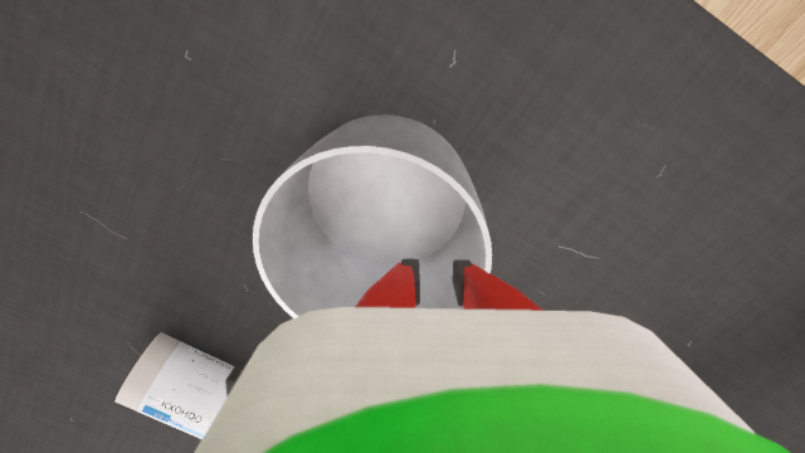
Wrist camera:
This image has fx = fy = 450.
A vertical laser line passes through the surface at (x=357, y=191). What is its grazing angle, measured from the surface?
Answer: About 90 deg.
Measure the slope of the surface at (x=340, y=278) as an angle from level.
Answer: About 84 deg.
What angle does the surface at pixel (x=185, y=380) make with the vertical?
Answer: About 27 deg.
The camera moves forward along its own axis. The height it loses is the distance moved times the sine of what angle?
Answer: About 60 deg.
